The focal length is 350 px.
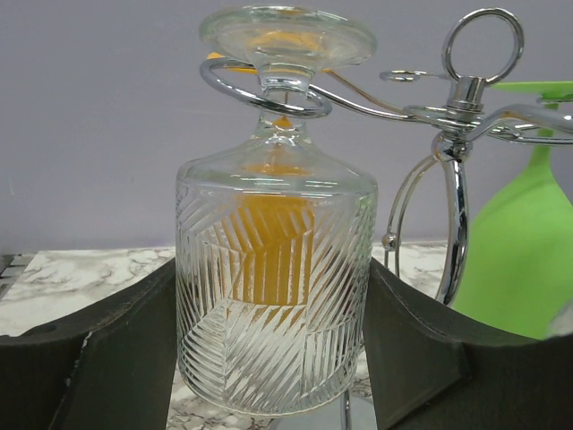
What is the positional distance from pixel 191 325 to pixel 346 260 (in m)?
0.05

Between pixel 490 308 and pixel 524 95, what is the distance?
0.57m

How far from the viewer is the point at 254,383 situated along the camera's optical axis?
10.9 cm

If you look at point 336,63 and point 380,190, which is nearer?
point 336,63

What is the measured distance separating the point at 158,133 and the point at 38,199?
217mm

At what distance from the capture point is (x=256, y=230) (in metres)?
0.10

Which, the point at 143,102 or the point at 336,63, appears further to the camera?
the point at 143,102

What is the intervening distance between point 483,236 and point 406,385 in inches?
7.78

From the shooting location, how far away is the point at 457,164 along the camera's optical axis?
0.17 meters

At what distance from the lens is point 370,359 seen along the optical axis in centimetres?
12.2

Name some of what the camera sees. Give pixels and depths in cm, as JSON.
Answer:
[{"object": "rack", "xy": [460, 197], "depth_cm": 17.0}]

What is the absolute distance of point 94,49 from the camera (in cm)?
46.6

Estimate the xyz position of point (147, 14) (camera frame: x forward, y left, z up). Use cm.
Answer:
(46.0, 18.8, 27.1)

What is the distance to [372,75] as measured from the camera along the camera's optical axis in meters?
0.56

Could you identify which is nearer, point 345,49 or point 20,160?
point 345,49

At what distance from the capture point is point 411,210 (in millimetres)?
712

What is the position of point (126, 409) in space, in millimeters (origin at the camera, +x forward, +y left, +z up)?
(88, 41, -48)

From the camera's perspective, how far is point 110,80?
0.49m
